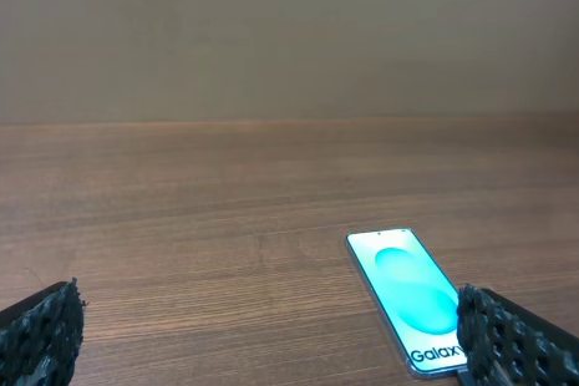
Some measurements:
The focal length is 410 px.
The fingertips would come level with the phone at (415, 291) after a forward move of 17.7 centimetres.
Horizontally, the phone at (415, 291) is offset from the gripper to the right.
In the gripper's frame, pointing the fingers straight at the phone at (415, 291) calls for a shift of 11.1 centimetres to the right and 16.6 centimetres down.
